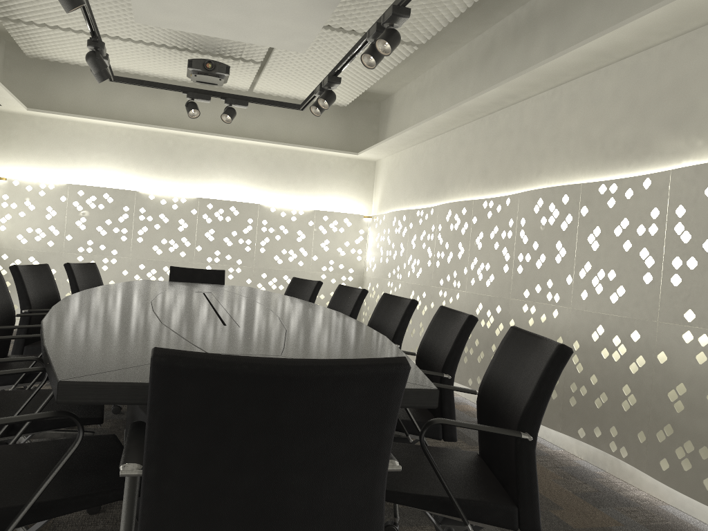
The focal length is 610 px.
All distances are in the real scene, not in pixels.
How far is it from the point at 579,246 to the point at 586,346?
517 millimetres

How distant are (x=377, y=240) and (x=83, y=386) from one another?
5286 mm

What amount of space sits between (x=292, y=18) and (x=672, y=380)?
2.51 meters

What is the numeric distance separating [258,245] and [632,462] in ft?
14.2

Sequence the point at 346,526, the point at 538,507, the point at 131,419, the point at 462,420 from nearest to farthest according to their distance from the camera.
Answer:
the point at 346,526 → the point at 538,507 → the point at 131,419 → the point at 462,420

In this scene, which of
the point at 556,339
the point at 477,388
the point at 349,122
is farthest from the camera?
the point at 349,122

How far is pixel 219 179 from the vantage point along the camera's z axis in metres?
6.29

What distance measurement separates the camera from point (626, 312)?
278cm

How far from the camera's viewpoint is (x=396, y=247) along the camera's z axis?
226 inches

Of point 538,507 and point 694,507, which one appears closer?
point 538,507

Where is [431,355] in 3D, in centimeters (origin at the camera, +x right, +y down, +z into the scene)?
(30, 35, 239)

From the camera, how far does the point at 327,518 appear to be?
3.37 ft

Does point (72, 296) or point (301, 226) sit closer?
point (72, 296)

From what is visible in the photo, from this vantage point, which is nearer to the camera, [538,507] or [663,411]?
[538,507]

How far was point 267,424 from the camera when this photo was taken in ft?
3.14

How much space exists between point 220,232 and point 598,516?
461 cm

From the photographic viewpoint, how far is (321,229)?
661 cm

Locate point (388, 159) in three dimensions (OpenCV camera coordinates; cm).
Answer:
(36, -110, 635)

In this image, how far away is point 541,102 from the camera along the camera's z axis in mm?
3726

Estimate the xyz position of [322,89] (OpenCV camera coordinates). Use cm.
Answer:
(-21, -117, 408)

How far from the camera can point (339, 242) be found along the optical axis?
652 cm

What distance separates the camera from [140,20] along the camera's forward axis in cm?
343

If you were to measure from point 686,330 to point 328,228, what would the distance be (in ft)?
14.3
